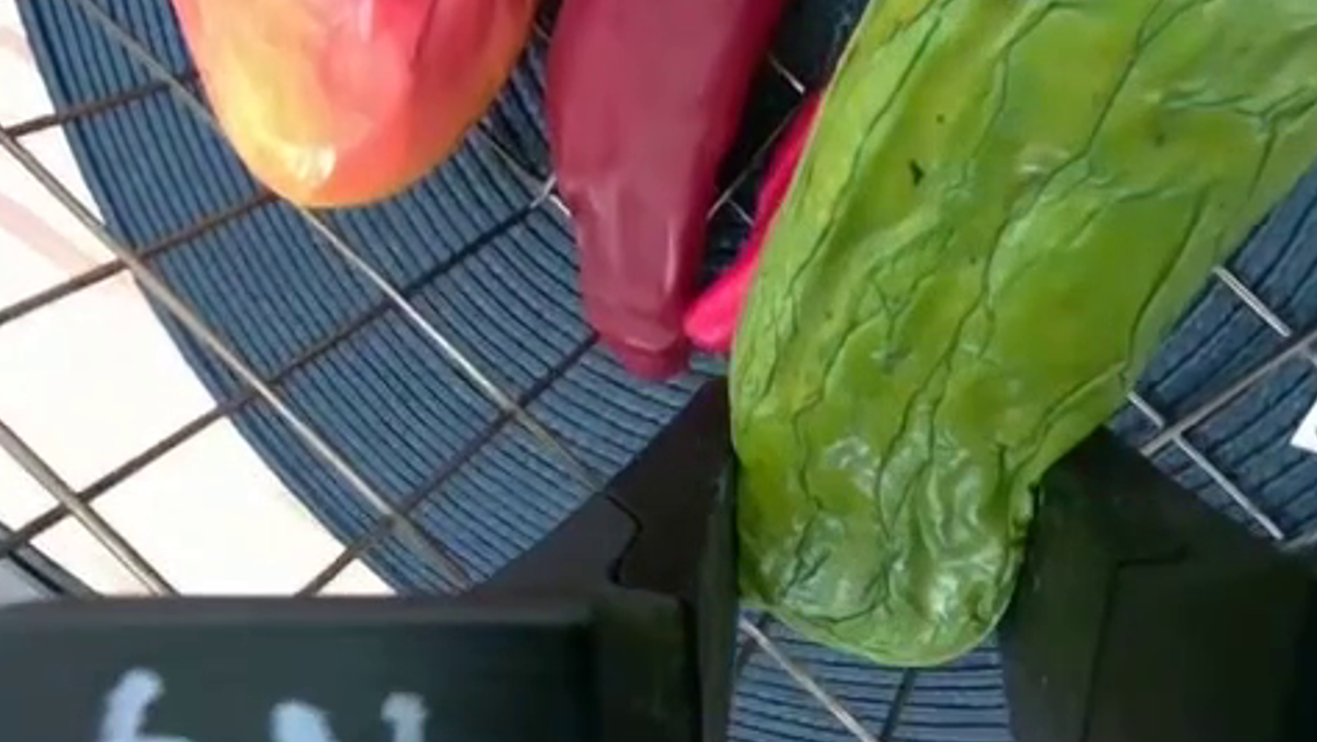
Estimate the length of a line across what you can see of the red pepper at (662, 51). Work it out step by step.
True span ≈ 3.4 cm
Endpoints: (556, 31), (755, 69)
Apparent span = √((755 - 556)² + (69 - 31)²) = 203 px
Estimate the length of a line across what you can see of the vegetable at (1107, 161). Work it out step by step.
True span ≈ 3.5 cm
Endpoints: (862, 21), (1240, 238)
Apparent span = √((1240 - 862)² + (238 - 21)²) = 436 px
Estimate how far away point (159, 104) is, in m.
0.226
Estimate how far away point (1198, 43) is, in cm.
6.5
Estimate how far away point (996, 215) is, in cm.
7.0
